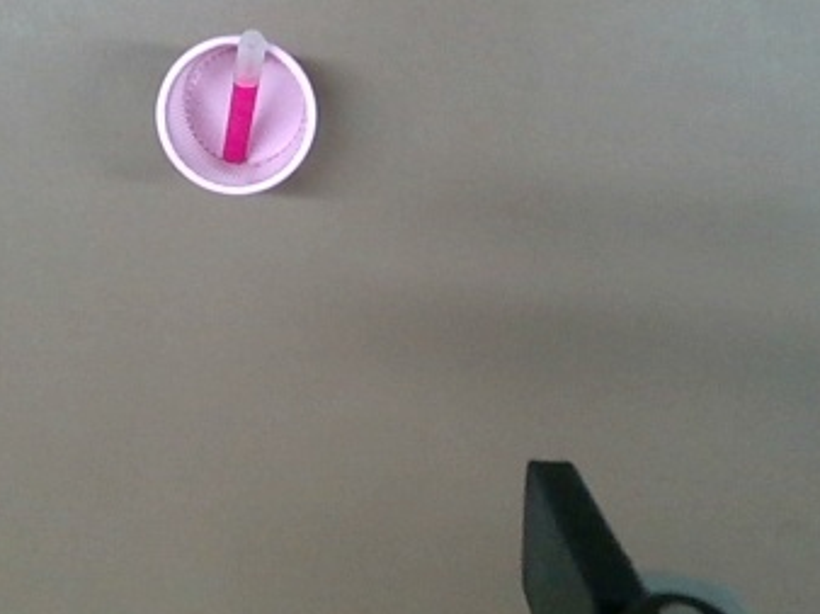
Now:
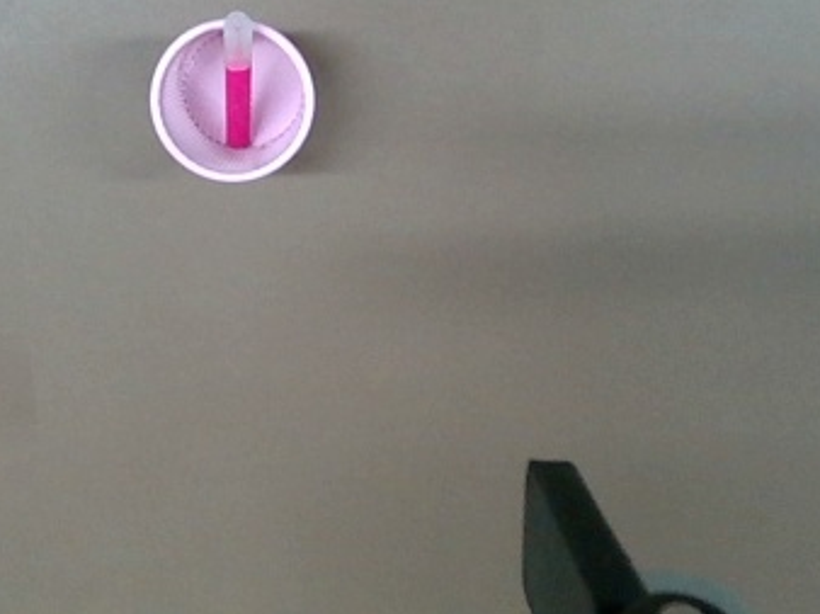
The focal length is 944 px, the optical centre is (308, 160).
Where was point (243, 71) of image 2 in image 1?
[250, 89]
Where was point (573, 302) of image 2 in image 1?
[538, 354]
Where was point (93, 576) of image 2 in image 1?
[32, 567]
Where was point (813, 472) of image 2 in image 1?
[749, 548]
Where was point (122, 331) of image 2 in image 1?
[95, 327]
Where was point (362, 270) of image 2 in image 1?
[338, 297]
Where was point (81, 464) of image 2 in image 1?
[36, 454]
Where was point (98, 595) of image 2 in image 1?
[34, 587]
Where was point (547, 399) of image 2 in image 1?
[501, 445]
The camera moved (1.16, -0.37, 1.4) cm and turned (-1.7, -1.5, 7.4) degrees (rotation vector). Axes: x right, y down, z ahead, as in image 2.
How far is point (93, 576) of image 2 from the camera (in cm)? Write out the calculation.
In image 1: (32, 567)
Lens distortion: small
With the camera's turn undone = (32, 567) rotated by (1.7, 1.5, -7.4) degrees = (114, 562)
Parallax in x = 114 - 93 = 21 px
Pixels from centre = 114 - 308 = -194 px
Depth = (focal length * move right - pixels from centre * move ahead) / parallax = (944 * 1.16 - (-194) * 1.4) / 21 = (1095.04 - (-271.6)) / 21 = 1366.64 / 21 = 65.1 cm
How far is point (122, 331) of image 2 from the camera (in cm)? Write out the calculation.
In image 1: (95, 327)
Lens distortion: small
With the camera's turn undone = (95, 327) rotated by (1.7, 1.5, -7.4) degrees = (143, 322)
Parallax in x = 143 - 122 = 21 px
Pixels from centre = 143 - 308 = -165 px
Depth = (focal length * move right - pixels from centre * move ahead) / parallax = (944 * 1.16 - (-165) * 1.4) / 21 = (1095.04 - (-231)) / 21 = 1326.04 / 21 = 63.1 cm
